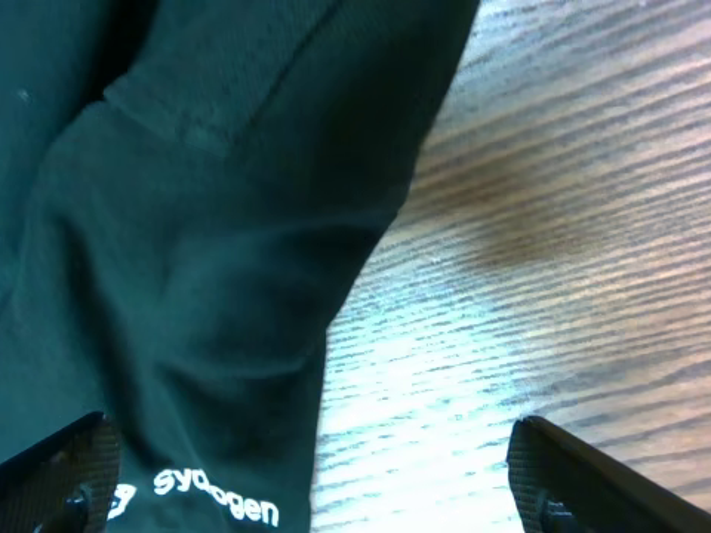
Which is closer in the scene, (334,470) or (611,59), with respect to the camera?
(611,59)

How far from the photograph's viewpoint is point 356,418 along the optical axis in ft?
0.504

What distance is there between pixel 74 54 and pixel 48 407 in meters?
0.109

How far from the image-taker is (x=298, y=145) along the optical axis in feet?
0.389

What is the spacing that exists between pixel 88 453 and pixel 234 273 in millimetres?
59

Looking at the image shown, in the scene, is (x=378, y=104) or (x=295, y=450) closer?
(x=378, y=104)

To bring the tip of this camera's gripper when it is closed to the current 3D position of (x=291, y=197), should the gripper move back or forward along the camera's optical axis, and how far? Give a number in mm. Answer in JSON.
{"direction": "forward", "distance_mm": 29}

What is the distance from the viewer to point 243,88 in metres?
0.114

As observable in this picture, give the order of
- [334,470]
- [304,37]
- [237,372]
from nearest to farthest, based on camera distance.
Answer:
[304,37] → [237,372] → [334,470]

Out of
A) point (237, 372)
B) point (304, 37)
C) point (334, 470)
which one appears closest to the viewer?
point (304, 37)

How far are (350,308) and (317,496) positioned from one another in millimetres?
72

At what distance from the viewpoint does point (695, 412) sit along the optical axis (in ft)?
0.470

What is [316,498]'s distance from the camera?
0.165 metres

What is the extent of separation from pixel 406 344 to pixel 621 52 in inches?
3.57

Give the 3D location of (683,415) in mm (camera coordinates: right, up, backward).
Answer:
(92, -42, -144)

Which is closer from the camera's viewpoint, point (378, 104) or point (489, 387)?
point (378, 104)

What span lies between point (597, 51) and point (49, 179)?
14.7 cm

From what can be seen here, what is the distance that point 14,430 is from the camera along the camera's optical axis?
153mm

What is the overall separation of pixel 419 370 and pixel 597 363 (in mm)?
49

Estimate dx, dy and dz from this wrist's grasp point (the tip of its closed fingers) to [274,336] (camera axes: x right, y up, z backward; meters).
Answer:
(-0.014, 0.014, -0.041)

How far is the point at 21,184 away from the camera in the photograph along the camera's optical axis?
133 millimetres

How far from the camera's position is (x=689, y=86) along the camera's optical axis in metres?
0.118

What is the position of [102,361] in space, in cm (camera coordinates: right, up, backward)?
(-7.7, -2.9, -14.1)

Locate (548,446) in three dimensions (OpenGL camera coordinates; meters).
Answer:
(0.032, -0.030, -0.083)

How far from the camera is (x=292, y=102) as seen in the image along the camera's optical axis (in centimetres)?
11.4

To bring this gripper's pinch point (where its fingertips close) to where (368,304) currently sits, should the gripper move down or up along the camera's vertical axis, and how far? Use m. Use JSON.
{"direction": "up", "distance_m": 0.023}

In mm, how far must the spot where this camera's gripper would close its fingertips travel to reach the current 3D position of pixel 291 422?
59
